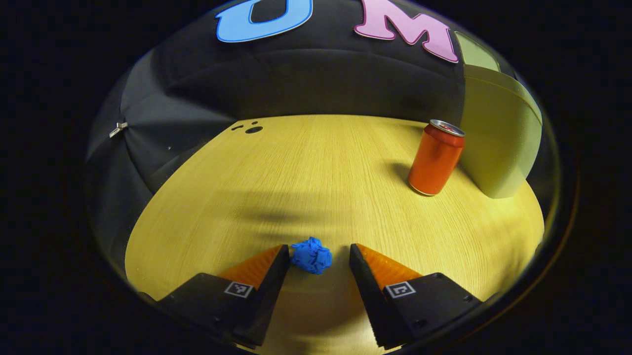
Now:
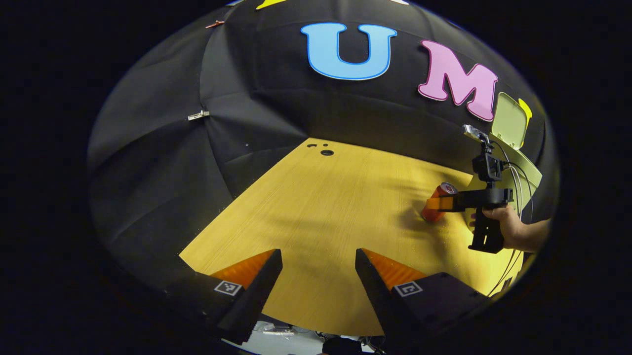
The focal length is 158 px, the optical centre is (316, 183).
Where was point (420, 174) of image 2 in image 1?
[387, 130]
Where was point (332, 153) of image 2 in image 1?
[260, 128]
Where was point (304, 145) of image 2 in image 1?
[229, 129]
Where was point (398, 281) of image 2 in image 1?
on the gripper
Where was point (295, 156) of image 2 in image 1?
[215, 142]
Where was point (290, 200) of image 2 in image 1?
[191, 204]
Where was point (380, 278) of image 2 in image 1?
on the gripper
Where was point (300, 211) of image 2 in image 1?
[201, 219]
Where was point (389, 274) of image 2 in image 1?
on the gripper
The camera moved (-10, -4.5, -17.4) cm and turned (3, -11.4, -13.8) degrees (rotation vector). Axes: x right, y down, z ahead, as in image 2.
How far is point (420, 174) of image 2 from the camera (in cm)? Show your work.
In image 1: (387, 130)
Lens distortion: too large to triangulate
Depth: about 54.3 cm
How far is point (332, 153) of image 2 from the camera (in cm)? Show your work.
In image 1: (260, 128)
Lens distortion: too large to triangulate
Depth: about 66.5 cm
